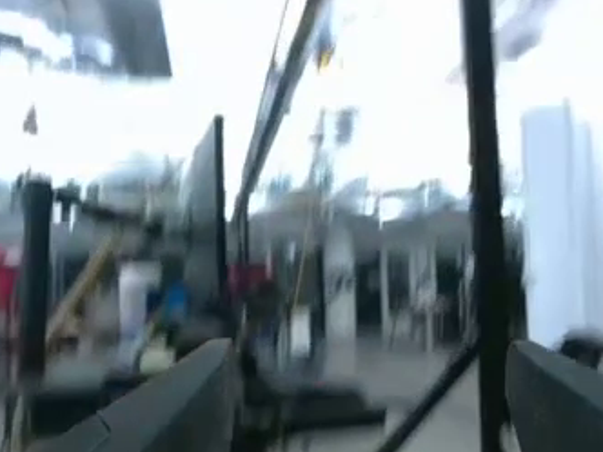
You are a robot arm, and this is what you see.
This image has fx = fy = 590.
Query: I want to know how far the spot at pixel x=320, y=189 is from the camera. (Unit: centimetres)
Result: 390.8 centimetres
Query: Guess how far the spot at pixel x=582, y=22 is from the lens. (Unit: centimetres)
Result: 361.4 centimetres
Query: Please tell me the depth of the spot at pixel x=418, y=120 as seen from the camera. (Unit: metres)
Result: 3.930 metres
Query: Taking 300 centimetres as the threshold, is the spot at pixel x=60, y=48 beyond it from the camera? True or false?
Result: True
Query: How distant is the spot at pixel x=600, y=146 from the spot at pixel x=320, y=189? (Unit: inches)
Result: 66.2 inches
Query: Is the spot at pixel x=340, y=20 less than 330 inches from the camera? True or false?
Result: True
